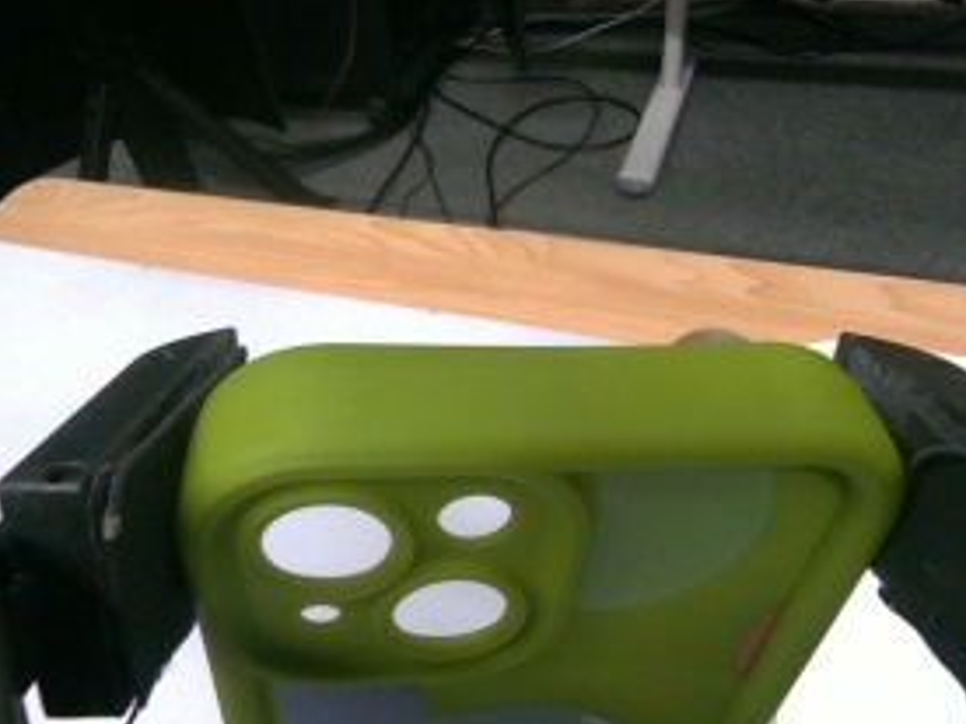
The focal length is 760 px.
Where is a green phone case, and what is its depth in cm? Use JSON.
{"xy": [530, 543], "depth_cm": 7.6}
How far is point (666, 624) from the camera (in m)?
0.088
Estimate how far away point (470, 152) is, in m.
1.657
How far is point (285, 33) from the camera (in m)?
1.586
